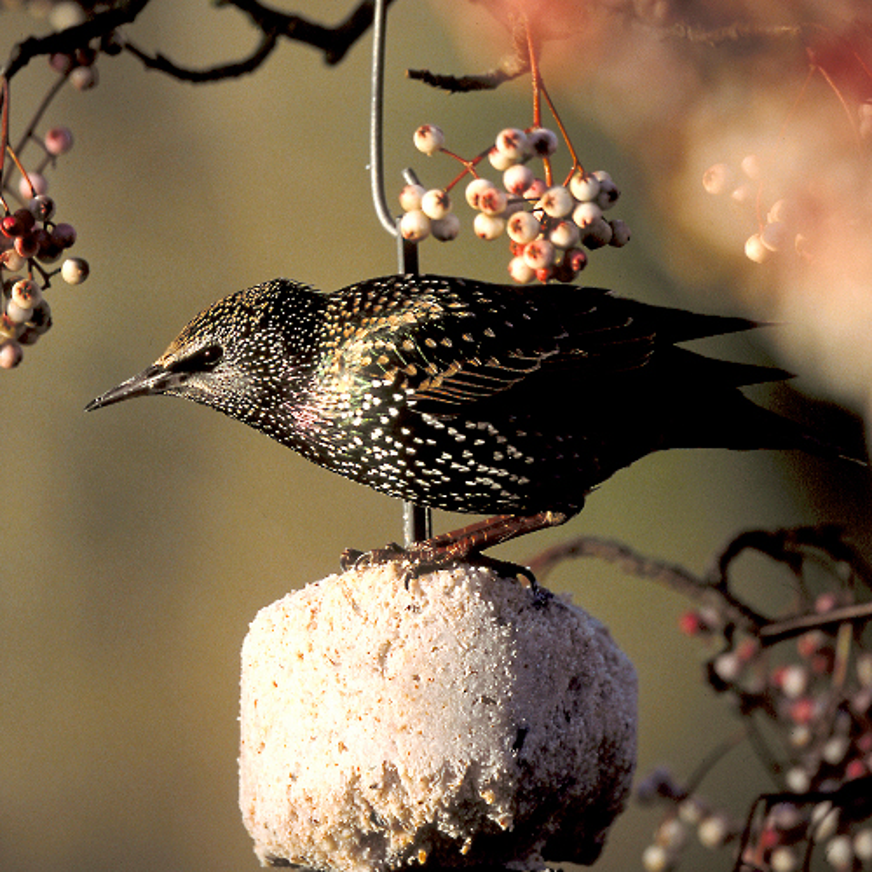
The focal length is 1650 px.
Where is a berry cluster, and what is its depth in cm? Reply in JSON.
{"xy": [520, 206], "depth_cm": 44.4}
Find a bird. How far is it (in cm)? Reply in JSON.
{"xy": [468, 389], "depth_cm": 44.1}
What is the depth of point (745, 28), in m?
0.452
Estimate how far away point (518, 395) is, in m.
0.448
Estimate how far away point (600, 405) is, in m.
0.456
